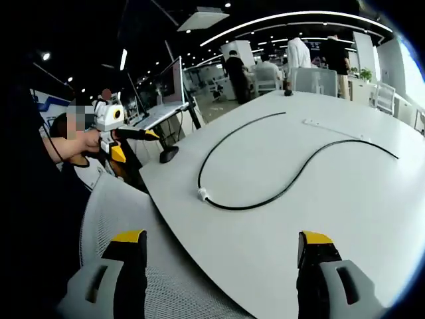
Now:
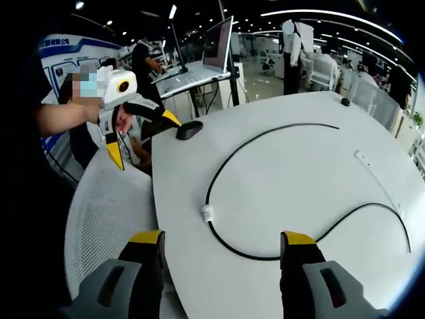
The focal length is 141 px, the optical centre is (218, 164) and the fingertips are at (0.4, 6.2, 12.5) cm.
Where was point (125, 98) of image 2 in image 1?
[117, 124]
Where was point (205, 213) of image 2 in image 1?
[201, 194]
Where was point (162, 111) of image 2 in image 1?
[144, 131]
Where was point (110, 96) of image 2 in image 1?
[109, 121]
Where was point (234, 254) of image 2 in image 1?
[234, 210]
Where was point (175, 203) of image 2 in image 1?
[174, 199]
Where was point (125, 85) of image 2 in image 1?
[118, 113]
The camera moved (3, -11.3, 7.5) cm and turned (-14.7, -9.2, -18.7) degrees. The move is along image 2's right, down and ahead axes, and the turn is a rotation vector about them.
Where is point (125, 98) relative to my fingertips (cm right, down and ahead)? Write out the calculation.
Match in image 1: (117, 124)
Lens distortion: noticeable, but triangulation still works here
With the camera's turn undone = (117, 124) rotated by (14.7, 9.2, 18.7) degrees = (161, 58)
Disparity in y = 58 - 98 = -40 px
Pixels from centre = 58 - 164 = -106 px
Depth = (focal length * move down - pixels from centre * move ahead) / disparity = (141 * (-11.3) - (-106) * 7.5) / (-40) = (-1593.3 - (-795)) / (-40) = -798.3 / (-40) = 20.0 cm
Right of the camera: about -17.5 cm
Down from the camera: about -12.6 cm
From the fingertips = (right, down, depth) - fingertips = (-17.5, -12.6, 20.0) - (0.4, 6.2, 12.5) = (-17.9, -18.8, 7.5) cm
Between the fingers? no
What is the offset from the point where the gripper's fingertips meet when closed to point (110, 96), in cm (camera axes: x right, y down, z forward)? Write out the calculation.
Match in image 1: (109, 121)
Lens distortion: too large to triangulate
Depth by eye: about 16.5 cm
Right of the camera: about -18.3 cm
Down from the camera: about -11.6 cm
From the fingertips = (right, down, depth) - fingertips = (-18.3, -11.6, 16.5) - (0.4, 6.2, 12.5) = (-18.7, -17.8, 4.0) cm
Between the fingers? no
